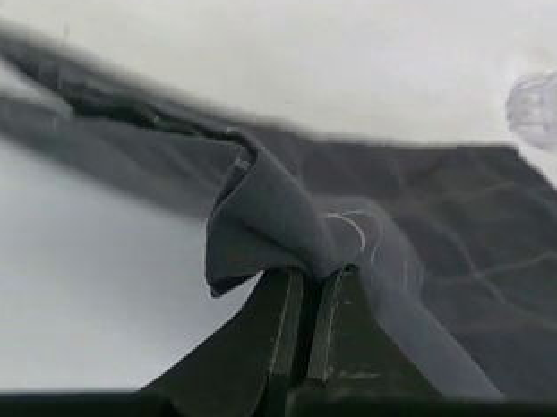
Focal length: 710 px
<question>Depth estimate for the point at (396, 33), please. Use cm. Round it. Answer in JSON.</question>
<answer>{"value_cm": 65}</answer>
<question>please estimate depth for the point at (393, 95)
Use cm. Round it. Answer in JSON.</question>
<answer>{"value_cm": 65}</answer>
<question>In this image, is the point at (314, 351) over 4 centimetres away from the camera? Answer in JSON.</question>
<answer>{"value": true}</answer>
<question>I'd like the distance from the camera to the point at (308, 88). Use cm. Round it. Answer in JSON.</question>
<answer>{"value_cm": 60}</answer>
